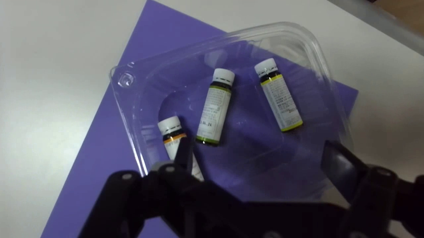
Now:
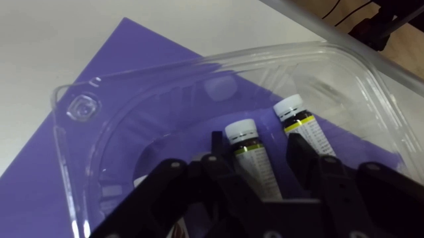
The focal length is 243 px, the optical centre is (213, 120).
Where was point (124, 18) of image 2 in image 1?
out of view
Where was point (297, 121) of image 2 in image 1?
moved
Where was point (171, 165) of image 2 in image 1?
on the gripper
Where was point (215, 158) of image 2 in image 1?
on the gripper
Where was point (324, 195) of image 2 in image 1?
on the gripper
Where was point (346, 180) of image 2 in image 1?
on the gripper
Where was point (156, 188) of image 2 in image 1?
on the gripper
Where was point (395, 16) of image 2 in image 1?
out of view
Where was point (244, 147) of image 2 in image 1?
moved
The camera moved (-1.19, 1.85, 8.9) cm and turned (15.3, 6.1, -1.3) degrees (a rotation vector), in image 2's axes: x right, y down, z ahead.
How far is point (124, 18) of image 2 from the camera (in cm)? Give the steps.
Match in image 1: out of view, so can't triangulate
Estimated depth ≈ 19.7 cm
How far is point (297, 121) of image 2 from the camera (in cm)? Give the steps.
Match in image 1: it moved, so can't triangulate
Estimated depth ≈ 17.4 cm
